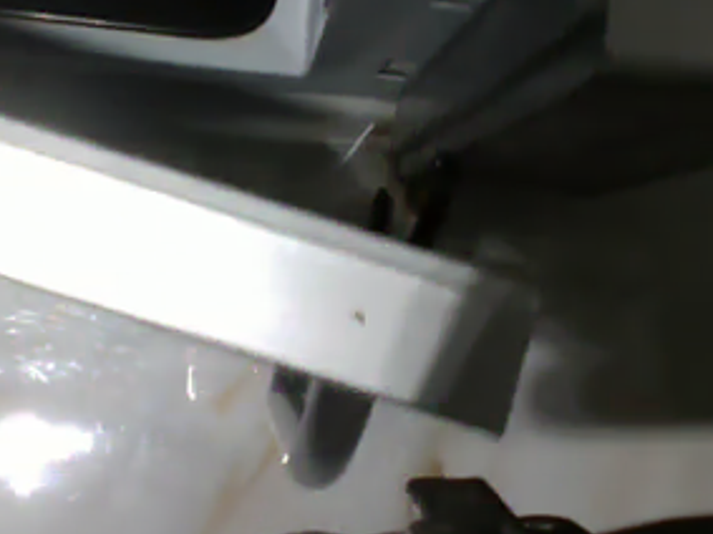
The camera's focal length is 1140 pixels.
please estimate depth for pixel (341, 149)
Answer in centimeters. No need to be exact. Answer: It's roughly 49 centimeters from the lens.
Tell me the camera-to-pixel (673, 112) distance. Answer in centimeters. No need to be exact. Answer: Estimated at 27 centimeters.
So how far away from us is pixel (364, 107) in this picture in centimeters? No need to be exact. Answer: The depth is 49 centimeters.
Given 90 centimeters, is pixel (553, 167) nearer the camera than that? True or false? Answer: True
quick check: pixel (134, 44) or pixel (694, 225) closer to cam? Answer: That's pixel (134, 44).
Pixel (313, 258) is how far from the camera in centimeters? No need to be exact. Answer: Looks like 22 centimeters.
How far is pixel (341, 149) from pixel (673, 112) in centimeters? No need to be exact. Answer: Around 23 centimeters, point to point.
